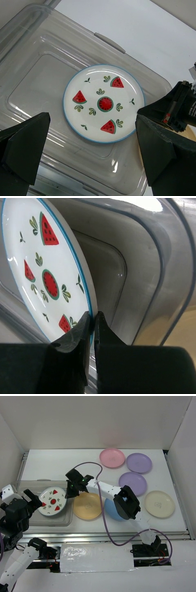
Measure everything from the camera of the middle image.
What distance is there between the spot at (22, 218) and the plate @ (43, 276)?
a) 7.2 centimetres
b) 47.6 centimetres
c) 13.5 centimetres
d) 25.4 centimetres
a)
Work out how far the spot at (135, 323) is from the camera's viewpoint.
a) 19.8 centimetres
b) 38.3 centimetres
a)
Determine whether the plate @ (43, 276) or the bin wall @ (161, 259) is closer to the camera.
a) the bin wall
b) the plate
a)
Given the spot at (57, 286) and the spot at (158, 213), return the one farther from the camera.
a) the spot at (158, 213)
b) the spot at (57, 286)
b)
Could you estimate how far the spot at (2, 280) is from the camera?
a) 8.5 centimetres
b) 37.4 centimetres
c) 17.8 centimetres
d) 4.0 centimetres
b)
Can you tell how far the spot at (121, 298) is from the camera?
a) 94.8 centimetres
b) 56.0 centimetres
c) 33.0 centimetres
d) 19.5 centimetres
d)
